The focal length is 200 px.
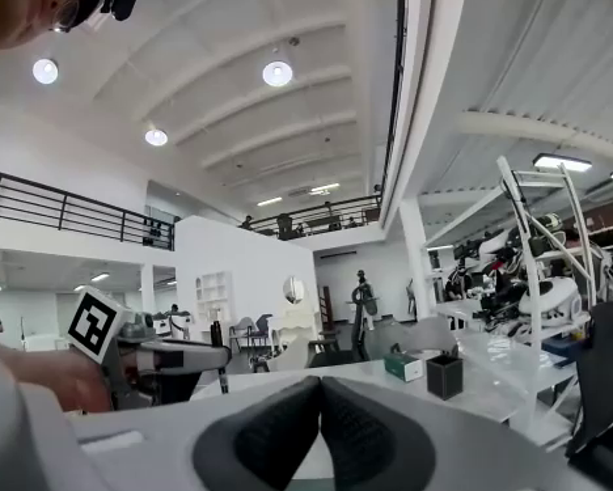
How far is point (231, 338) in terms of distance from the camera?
4034mm

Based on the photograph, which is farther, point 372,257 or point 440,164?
point 372,257

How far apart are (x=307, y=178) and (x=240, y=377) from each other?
8.382 metres

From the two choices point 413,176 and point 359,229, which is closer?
point 413,176

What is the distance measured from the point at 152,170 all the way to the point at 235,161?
2.868m

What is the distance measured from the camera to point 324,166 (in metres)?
7.834

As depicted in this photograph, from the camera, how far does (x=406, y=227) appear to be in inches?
114.82

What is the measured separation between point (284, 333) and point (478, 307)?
3.301 m

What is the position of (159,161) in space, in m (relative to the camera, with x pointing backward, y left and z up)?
(-5.465, 4.645, 2.794)

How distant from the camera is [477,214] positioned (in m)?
1.273

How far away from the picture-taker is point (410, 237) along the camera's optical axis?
9.300 ft

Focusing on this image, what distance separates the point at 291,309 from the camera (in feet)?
13.006

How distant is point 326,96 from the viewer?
499.1 cm

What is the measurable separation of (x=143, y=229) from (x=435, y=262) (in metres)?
9.696

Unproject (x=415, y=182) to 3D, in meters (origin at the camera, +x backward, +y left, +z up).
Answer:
(-2.430, -1.443, 0.885)

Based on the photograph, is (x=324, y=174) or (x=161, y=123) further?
(x=324, y=174)

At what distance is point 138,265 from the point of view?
14.234ft
